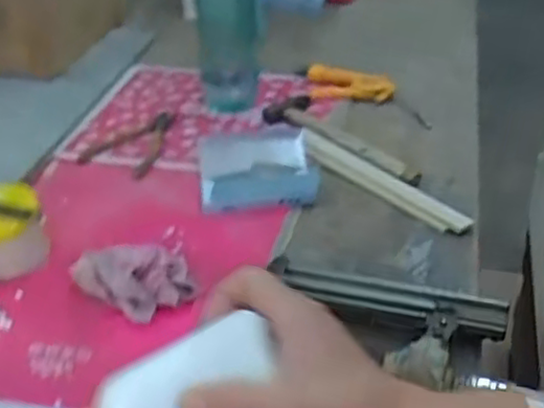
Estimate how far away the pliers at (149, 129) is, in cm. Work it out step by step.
Opposite edges: (77, 163), (176, 115)
Actual size across the view ≈ 14.1 cm
Size in pixels = √((176 - 77)² + (163 - 115)²) = 110 px
Focal length ≈ 710 px
Distance from the camera = focal length × actual size / size in pixels = 710 × 14.1 / 110 = 91.0 cm
